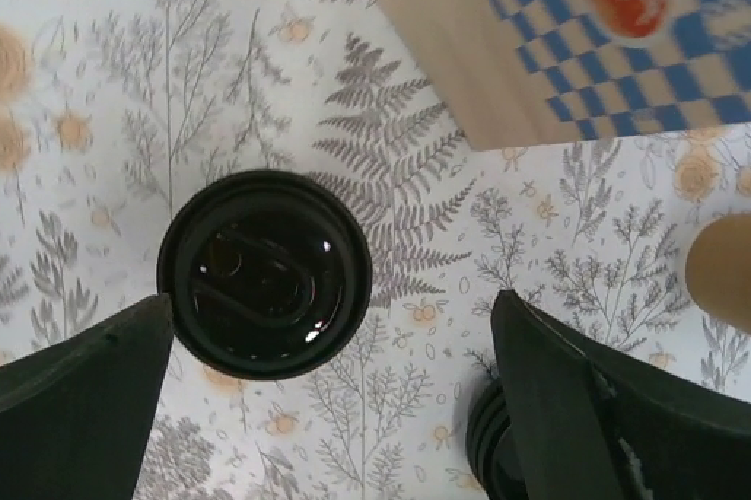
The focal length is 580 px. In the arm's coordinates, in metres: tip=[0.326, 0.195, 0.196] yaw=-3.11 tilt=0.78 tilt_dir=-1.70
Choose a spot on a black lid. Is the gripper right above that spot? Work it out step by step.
Black lid: pixel (264, 271)
Where the gripper would land: (305, 263)
Error right in the image ≈ -0.016 m
Error up in the image ≈ -0.003 m
Image right, in the arm's axes = (cos(yaw), sin(yaw)) = (cos(-3.11), sin(-3.11)) = (-1.000, -0.032)
Image up, in the arm's axes = (-sin(yaw), cos(yaw)) = (0.032, -1.000)
Move = error right × image right + error up × image up = -0.016 × (-1.000, -0.032) + (-0.003) × (0.032, -1.000) = (0.016, 0.004) m
New position = tip + move = (0.326, 0.195) + (0.016, 0.004) = (0.342, 0.199) m
Distance to move = √(0.016² + 0.004²) = 0.016 m
Lined up (within 0.02 m)? 0.016 < 0.02, so yes
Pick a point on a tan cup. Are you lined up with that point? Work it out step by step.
Tan cup: pixel (742, 258)
Where the gripper would land: (305, 263)
Error right in the image ≈ 0.240 m
Error up in the image ≈ -0.010 m
Image right, in the arm's axes = (cos(yaw), sin(yaw)) = (cos(-3.11), sin(-3.11)) = (-1.000, -0.032)
Image up, in the arm's axes = (-sin(yaw), cos(yaw)) = (0.032, -1.000)
Move = error right × image right + error up × image up = 0.240 × (-1.000, -0.032) + (-0.010) × (0.032, -1.000) = (-0.240, 0.002) m
New position = tip + move = (0.326, 0.195) + (-0.240, 0.002) = (0.086, 0.197) m
Distance to move = √((-0.240)² + 0.002²) = 0.240 m
Lined up (within 0.02 m)? 0.240 ≥ 0.02, so no
